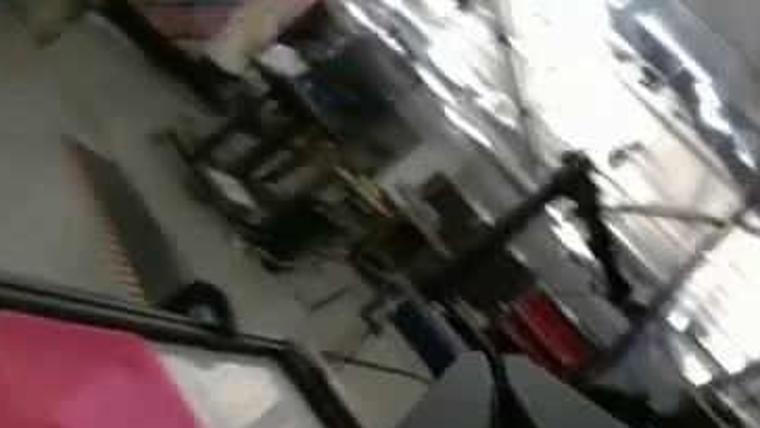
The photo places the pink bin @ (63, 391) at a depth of 384 mm.
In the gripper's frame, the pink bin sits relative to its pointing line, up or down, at 143 mm down.
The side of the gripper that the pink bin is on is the left.
